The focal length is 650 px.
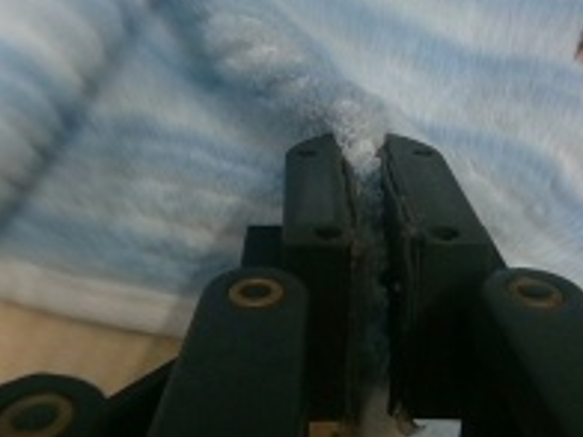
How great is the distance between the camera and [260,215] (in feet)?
0.349

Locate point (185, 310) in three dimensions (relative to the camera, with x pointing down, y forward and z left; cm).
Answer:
(1.6, 11.5, 1.8)

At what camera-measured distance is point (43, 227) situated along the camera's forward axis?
124 mm

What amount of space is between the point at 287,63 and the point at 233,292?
49mm

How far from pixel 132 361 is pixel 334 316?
53 millimetres

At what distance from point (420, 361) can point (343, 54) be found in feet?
0.231

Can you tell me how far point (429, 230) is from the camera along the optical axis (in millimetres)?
81

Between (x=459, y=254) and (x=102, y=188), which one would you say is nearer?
(x=459, y=254)

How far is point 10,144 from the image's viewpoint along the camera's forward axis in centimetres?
12.2

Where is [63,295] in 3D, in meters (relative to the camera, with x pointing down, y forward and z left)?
(0.014, 0.121, 0.042)

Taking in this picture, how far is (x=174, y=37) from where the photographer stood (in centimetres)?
13.2

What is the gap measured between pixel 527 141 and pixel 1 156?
0.332ft

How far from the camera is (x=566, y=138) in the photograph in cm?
12.6

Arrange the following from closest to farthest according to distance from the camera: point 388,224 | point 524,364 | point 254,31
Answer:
1. point 524,364
2. point 388,224
3. point 254,31

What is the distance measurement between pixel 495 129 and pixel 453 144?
0.011m

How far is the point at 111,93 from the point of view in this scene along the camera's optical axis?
0.131m

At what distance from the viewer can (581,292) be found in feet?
0.238

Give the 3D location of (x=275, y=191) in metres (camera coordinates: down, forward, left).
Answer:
(-0.005, 0.109, 0.003)

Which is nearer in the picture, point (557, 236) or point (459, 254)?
point (459, 254)

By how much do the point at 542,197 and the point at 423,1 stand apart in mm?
49

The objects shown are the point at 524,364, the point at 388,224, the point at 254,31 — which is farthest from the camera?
the point at 254,31

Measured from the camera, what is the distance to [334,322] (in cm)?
8.2
